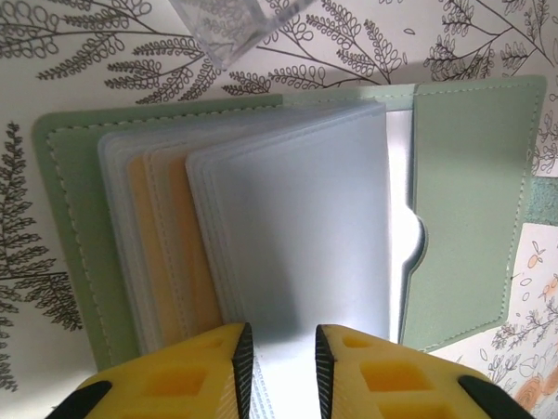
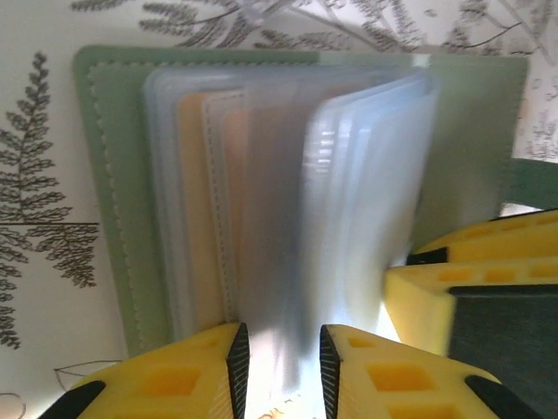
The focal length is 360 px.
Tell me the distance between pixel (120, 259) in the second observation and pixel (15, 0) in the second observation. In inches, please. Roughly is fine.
2 inches
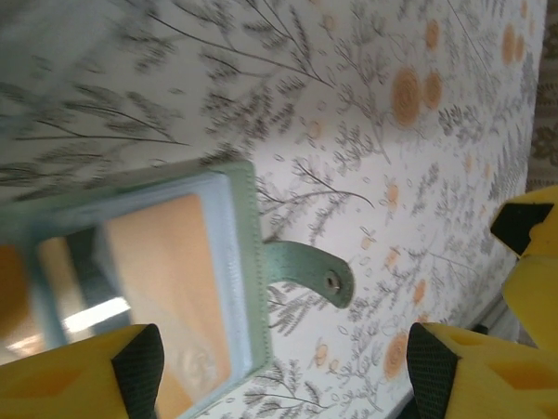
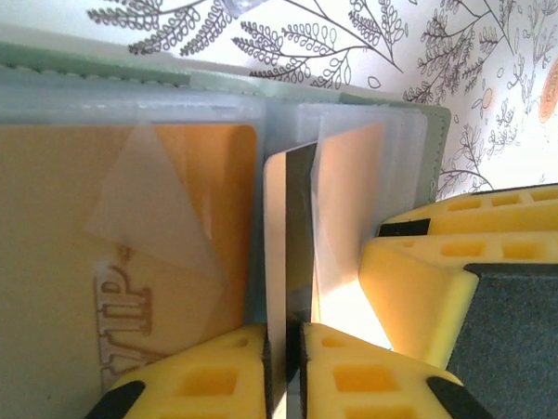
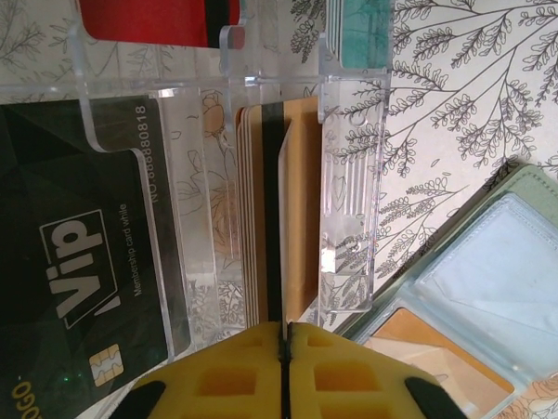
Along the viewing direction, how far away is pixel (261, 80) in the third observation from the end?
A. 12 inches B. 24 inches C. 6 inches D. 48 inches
C
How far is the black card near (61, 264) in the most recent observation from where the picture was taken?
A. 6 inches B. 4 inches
B
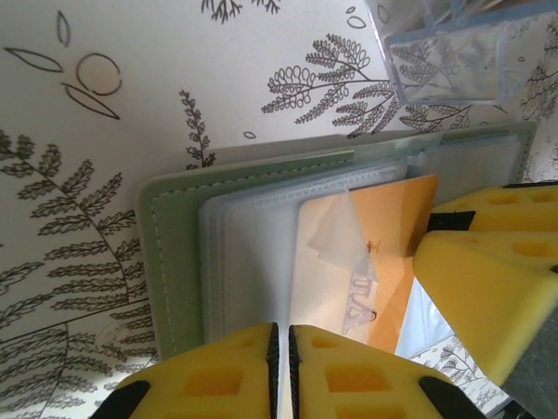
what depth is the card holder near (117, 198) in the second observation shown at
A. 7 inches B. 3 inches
B
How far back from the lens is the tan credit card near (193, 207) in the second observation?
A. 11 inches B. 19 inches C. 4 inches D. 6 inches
C
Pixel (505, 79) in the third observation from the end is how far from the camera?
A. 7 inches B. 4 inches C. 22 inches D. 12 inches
A
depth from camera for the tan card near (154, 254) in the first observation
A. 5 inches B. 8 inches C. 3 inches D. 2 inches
C
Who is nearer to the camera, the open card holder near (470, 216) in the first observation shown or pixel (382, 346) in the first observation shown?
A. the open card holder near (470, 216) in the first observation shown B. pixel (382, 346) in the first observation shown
B
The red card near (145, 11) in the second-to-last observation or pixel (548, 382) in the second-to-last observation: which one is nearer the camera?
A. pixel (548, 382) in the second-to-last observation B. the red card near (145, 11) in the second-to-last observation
B
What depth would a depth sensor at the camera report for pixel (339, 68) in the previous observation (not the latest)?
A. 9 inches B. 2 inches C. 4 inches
C
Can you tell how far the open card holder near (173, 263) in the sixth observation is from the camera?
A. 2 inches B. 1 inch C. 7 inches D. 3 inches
D
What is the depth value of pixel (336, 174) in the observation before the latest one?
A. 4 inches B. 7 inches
B
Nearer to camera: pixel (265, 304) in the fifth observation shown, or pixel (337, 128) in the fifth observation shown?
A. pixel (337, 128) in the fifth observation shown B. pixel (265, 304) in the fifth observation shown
B
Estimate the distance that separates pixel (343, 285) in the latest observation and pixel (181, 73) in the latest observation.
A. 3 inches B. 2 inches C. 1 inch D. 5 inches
A
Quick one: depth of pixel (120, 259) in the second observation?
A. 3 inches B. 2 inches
A
